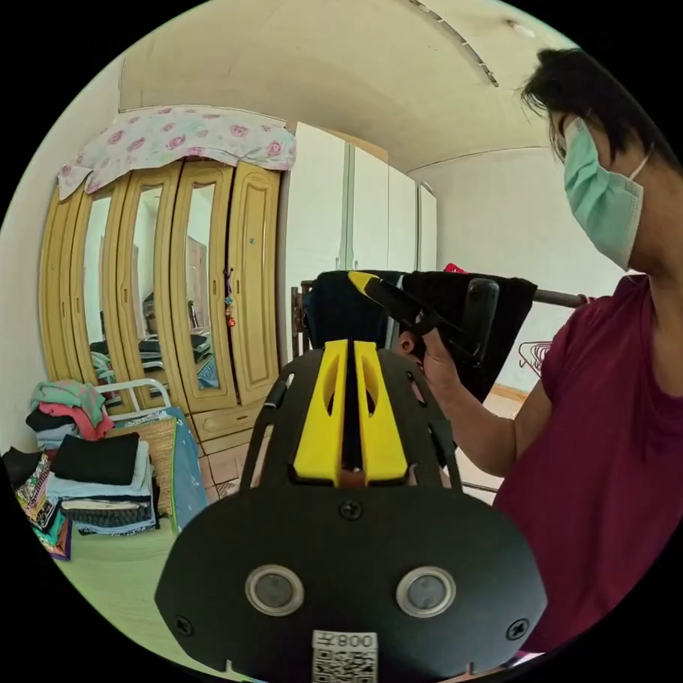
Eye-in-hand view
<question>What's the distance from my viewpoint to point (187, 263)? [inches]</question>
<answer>55.5 in</answer>
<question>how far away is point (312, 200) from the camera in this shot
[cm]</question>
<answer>164.4 cm</answer>
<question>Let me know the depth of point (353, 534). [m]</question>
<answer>0.039 m</answer>
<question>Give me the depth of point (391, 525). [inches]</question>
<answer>1.6 in</answer>
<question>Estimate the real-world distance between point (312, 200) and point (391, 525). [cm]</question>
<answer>208.9 cm</answer>
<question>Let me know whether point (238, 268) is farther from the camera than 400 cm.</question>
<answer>Nope</answer>
